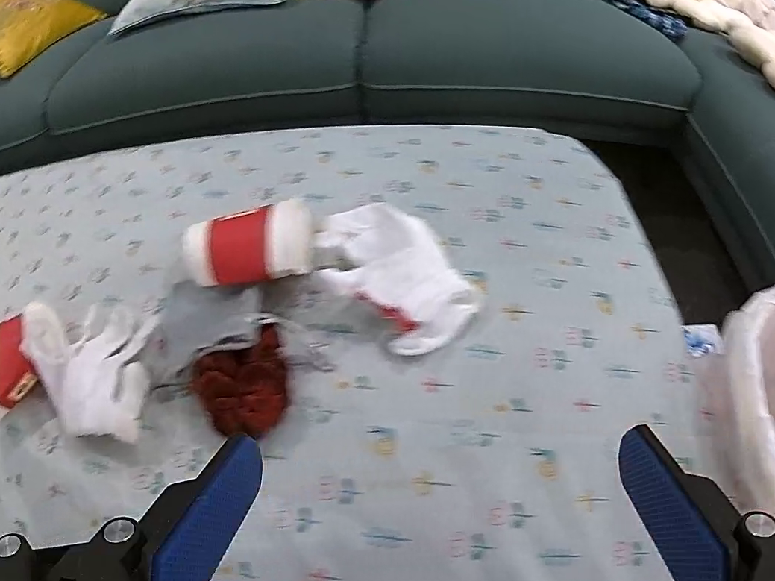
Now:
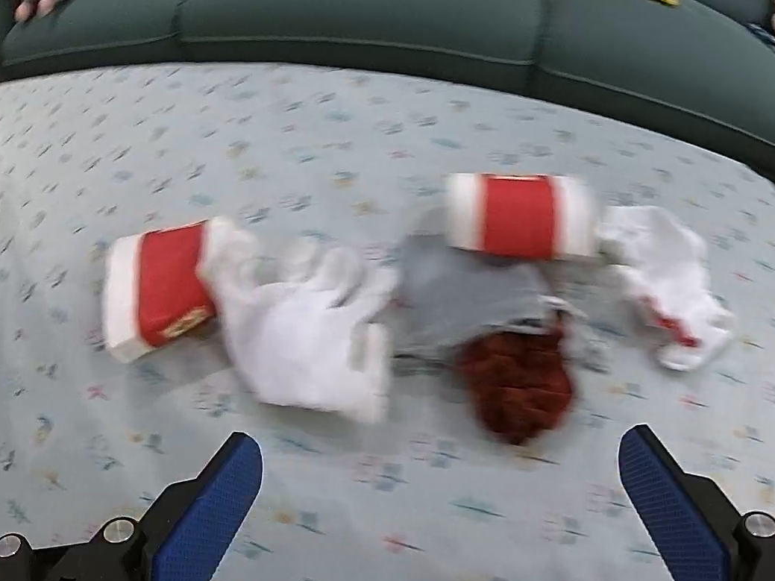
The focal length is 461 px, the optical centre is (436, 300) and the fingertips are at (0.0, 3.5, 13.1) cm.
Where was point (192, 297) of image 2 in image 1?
[22, 366]
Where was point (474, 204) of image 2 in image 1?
[201, 248]
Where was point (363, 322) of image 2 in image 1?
[124, 363]
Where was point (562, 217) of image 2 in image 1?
[271, 240]
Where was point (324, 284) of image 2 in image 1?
[111, 338]
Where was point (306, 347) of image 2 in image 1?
[86, 389]
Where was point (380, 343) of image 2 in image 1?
[135, 377]
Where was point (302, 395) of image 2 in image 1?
[83, 426]
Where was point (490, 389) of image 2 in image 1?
[212, 401]
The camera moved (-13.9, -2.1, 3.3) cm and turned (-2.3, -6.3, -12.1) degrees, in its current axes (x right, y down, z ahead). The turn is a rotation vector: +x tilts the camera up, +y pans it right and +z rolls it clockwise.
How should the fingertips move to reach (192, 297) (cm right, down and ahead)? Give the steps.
In image 1: (22, 366)
Lens distortion: too large to triangulate
Depth by eye ≈ 22.1 cm
Right of the camera ≈ -13.0 cm
Down from the camera ≈ -0.2 cm
From the fingertips = (right, down, depth) − fingertips = (-13.0, -0.2, 22.1) − (0.0, 3.5, 13.1) = (-13.0, -3.7, 9.0) cm
Would closing now pinch that exact spot? no
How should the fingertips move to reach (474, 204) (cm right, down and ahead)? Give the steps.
In image 1: (201, 248)
Lens distortion: too large to triangulate
Depth by eye ≈ 26.6 cm
Right of the camera = (x − centre x) × depth ÷ focal length = (474 − 436) × 26.6 ÷ 461 = 2.2 cm
Down from the camera = (y − centre y) × depth ÷ focal length = (204 − 300) × 26.6 ÷ 461 = -5.5 cm
From the fingertips = (right, down, depth) − fingertips = (2.2, -5.5, 26.6) − (0.0, 3.5, 13.1) = (2.2, -9.0, 13.5) cm
Would closing now pinch that exact spot? no
